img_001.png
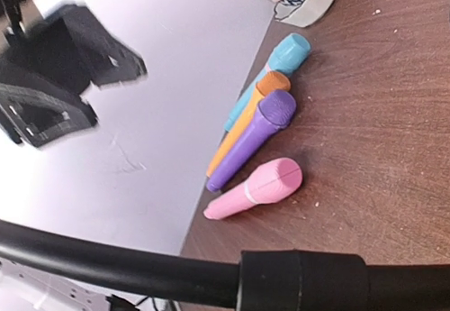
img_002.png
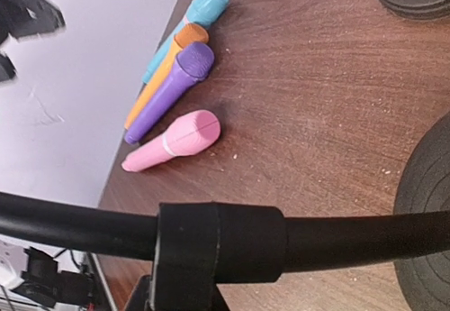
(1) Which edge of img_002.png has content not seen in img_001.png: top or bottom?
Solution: bottom
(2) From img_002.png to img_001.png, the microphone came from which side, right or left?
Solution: left
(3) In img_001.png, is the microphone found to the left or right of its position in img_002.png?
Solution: right
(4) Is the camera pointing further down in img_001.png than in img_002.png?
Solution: no
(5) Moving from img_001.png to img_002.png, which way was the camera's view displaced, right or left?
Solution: right
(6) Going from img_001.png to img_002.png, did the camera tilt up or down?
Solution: down
